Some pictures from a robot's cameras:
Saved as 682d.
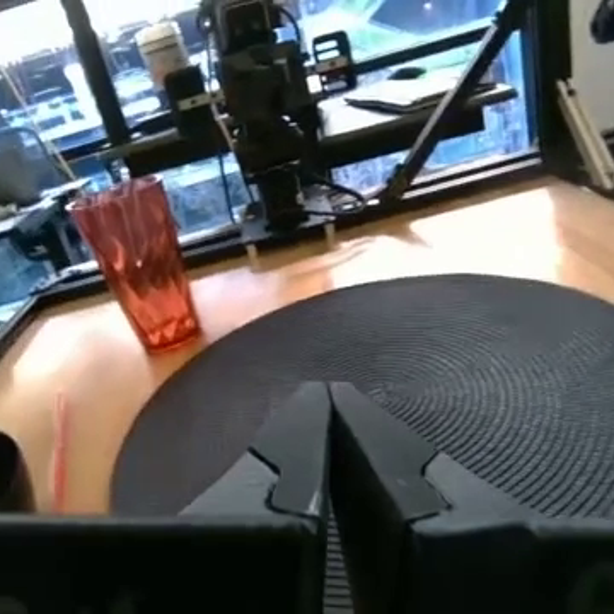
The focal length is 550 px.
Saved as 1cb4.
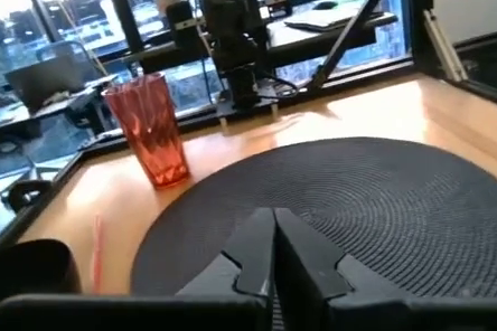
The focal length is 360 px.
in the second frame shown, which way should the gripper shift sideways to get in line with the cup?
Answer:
left
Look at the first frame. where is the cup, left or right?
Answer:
left
